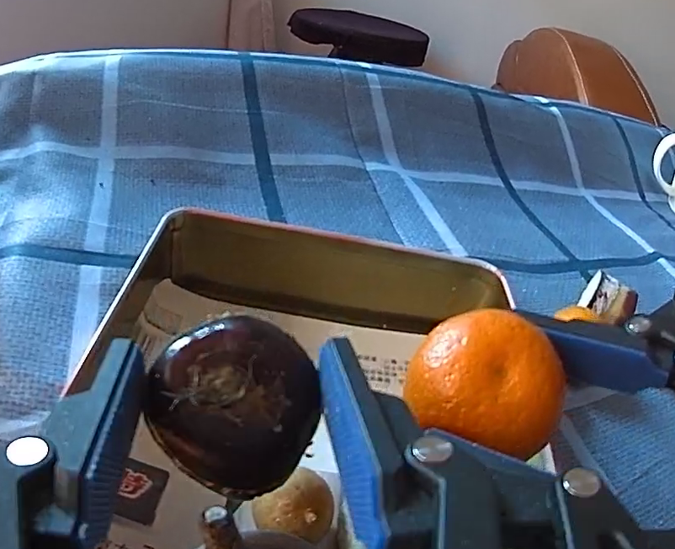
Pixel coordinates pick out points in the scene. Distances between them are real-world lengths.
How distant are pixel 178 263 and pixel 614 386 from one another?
0.607ft

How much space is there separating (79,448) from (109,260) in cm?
18.0

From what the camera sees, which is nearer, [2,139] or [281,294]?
[281,294]

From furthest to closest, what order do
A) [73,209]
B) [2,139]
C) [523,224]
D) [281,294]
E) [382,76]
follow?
[382,76], [523,224], [2,139], [73,209], [281,294]

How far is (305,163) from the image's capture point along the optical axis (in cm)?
34.6

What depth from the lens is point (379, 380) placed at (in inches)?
8.55

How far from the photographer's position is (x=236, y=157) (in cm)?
33.4

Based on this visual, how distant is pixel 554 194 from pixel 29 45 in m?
1.271

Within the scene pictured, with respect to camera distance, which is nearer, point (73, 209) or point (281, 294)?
point (281, 294)

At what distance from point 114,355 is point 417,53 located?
212.7 cm

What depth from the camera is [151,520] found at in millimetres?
144

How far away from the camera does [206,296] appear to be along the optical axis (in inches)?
9.30

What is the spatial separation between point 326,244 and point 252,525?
0.118 m

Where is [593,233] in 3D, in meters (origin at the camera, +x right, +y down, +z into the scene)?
(0.216, -0.028, 0.391)

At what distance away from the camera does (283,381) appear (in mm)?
116

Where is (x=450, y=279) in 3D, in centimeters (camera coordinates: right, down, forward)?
(5.1, 0.3, 22.6)

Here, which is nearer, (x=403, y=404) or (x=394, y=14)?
(x=403, y=404)

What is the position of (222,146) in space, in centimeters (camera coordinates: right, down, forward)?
(-7.7, -8.6, 33.4)

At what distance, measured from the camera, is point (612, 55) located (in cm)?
135.3

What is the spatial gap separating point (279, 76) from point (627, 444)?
343mm

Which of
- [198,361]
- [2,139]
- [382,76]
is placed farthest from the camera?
[382,76]

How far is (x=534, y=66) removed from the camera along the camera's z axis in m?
1.623

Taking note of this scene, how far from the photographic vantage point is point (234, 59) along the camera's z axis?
1.219ft
